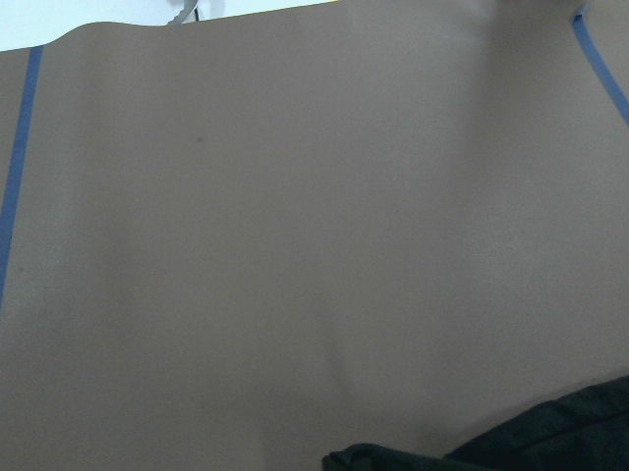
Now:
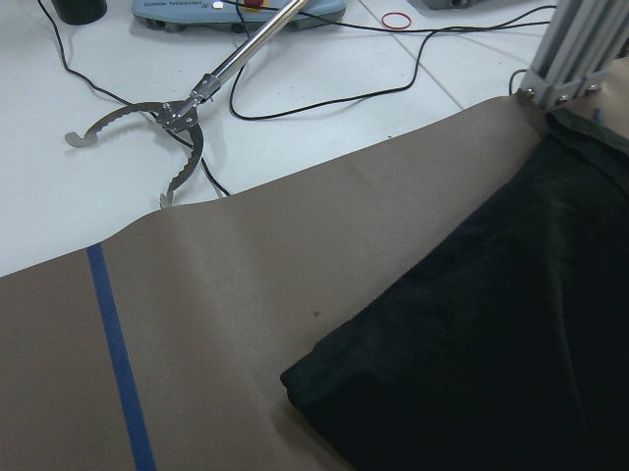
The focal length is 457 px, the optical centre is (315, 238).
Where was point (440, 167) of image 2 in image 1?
[385, 35]
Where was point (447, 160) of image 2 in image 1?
[396, 30]
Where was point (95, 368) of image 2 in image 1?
[2, 142]
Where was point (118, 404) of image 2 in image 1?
[7, 173]
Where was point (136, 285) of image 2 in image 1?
[59, 85]
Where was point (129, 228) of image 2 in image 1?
[71, 37]
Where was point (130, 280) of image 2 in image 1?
[56, 80]
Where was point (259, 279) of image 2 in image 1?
[164, 101]
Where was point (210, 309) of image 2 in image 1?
[111, 117]
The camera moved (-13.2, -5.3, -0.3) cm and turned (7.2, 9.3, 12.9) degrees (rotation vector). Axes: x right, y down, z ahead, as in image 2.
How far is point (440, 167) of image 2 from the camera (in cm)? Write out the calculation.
In image 1: (385, 35)
Lens distortion: small
Without the rotation = (385, 35) rotated by (-7.2, -9.3, -12.9) degrees = (271, 99)
Parallax in x = 271 − 440 = -169 px
Pixels from centre = 271 − 315 = -44 px
Depth = (focal length × move right − pixels from centre × move ahead) ÷ parallax = (457 × (-13.2) − (-44) × (-0.3)) ÷ (-169) = (-6032.4 − 13.2) ÷ (-169) = -6045.6 ÷ (-169) = 35.8 cm
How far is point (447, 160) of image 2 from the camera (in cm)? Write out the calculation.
In image 1: (396, 30)
Lens distortion: small
Without the rotation = (396, 30) rotated by (-7.2, -9.3, -12.9) degrees = (280, 93)
Parallax in x = 280 − 447 = -167 px
Pixels from centre = 280 − 315 = -35 px
Depth = (focal length × move right − pixels from centre × move ahead) ÷ parallax = (457 × (-13.2) − (-35) × (-0.3)) ÷ (-167) = (-6032.4 − 10.5) ÷ (-167) = -6042.9 ÷ (-167) = 36.2 cm
